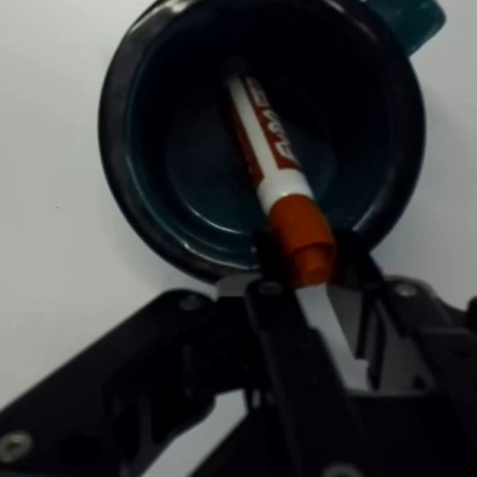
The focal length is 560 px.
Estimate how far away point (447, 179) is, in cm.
25.9
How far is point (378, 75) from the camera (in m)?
0.178
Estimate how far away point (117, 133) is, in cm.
17.7
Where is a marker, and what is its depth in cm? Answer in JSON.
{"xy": [279, 164], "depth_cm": 18.8}
